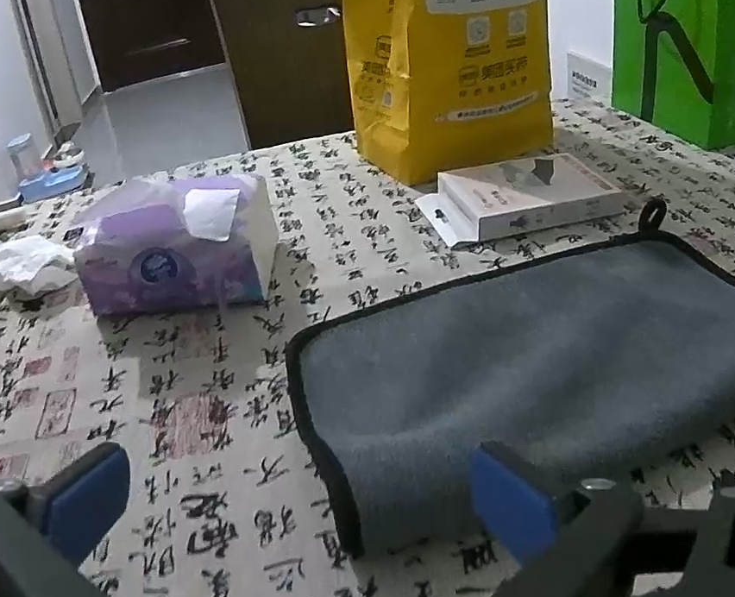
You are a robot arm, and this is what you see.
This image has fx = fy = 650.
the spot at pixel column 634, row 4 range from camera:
25 inches
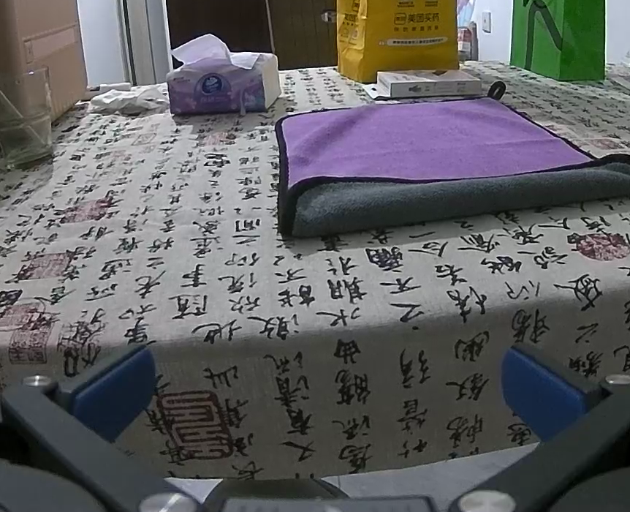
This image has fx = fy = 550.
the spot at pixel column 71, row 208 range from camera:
17 inches
